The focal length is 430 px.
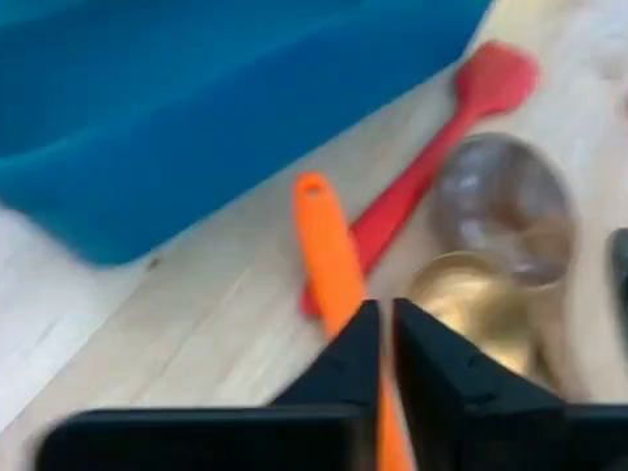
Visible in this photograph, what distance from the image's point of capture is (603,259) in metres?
0.169

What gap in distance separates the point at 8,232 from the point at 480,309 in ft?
0.579

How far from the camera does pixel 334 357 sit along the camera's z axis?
0.238 feet

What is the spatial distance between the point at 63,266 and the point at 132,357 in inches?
1.81

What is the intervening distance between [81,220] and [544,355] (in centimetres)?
16.1

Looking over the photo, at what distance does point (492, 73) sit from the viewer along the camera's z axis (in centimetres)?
22.8

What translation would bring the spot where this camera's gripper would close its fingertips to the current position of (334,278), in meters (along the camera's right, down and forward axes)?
(-0.011, -0.006, 0.034)

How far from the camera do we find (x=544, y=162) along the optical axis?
18.1 cm

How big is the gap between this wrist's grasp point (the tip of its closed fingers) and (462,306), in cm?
5.1

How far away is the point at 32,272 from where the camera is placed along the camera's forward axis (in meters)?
0.157

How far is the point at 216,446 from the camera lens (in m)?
0.036

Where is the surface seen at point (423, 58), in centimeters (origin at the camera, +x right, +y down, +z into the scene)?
(5.4, -8.7, 20.5)

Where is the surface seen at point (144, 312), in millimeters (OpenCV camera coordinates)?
(-59, 27, 150)

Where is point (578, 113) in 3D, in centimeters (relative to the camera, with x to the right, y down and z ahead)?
(14.3, -6.6, 21.9)

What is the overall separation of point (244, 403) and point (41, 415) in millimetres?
60

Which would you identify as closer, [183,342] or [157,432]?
[157,432]

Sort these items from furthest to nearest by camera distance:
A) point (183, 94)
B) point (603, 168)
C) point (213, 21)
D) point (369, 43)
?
point (213, 21) > point (603, 168) > point (369, 43) > point (183, 94)

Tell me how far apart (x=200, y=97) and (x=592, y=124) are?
0.660 feet

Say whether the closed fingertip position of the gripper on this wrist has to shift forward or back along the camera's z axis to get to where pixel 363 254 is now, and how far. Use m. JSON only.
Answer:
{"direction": "forward", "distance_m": 0.050}

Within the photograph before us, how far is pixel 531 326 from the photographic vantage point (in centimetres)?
14.9

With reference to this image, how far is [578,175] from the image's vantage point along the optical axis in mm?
194

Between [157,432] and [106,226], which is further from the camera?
[106,226]

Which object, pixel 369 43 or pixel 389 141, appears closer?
pixel 369 43

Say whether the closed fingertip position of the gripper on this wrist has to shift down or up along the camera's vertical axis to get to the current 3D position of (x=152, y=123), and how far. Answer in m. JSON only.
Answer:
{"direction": "up", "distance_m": 0.052}

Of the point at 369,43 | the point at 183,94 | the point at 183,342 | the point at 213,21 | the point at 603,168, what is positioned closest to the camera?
the point at 183,94

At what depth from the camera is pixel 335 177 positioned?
185 millimetres

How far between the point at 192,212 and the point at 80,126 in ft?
0.241
